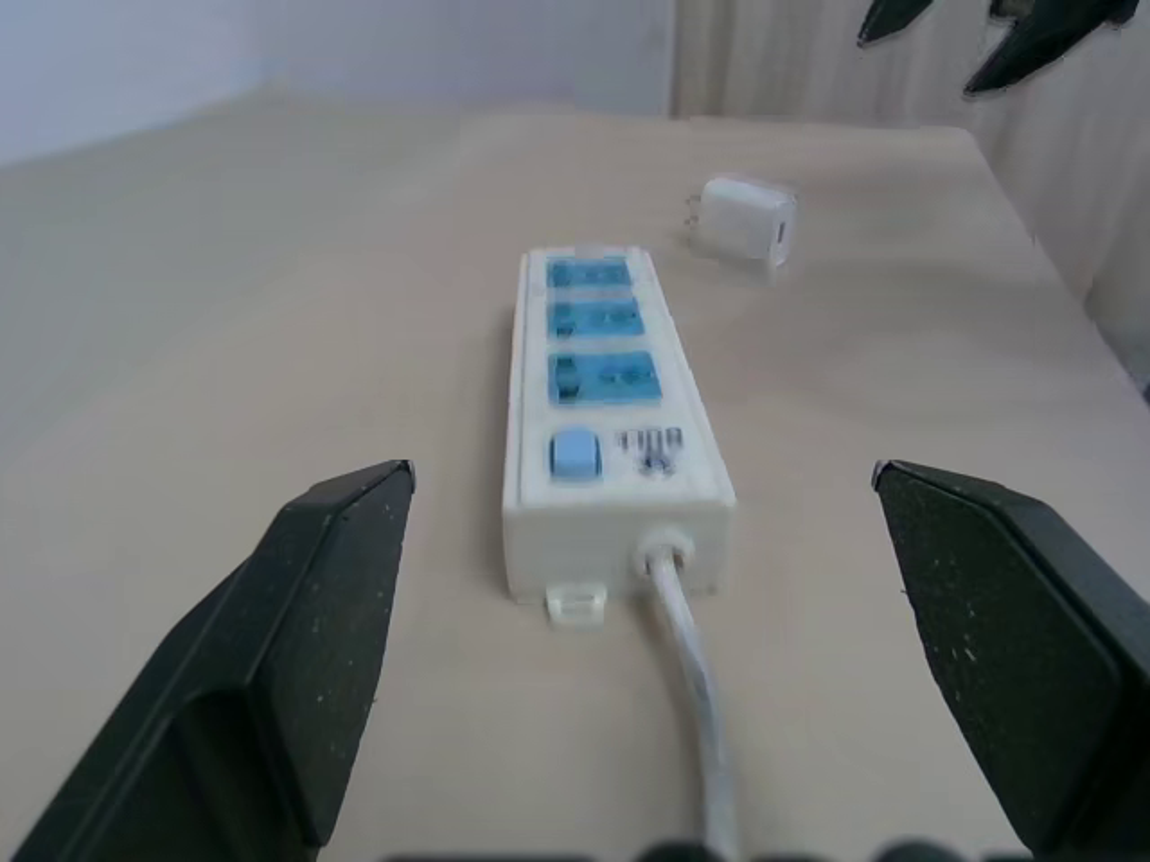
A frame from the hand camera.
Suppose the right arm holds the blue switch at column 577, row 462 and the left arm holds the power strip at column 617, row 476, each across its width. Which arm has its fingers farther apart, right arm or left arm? left arm
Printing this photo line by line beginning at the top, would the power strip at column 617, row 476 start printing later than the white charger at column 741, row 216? yes
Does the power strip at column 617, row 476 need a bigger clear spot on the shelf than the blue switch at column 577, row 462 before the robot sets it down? yes
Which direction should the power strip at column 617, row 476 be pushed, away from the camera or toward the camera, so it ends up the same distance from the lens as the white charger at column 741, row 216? away from the camera
